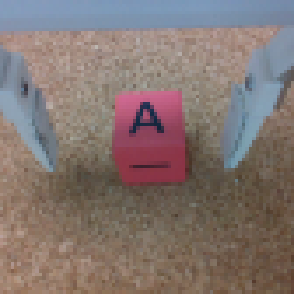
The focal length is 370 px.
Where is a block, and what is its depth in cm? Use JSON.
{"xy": [148, 138], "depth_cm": 16.5}
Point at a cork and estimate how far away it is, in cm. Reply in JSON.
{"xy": [148, 229], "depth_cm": 18.0}
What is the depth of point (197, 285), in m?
0.162
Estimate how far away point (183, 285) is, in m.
0.163
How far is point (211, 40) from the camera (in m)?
0.260
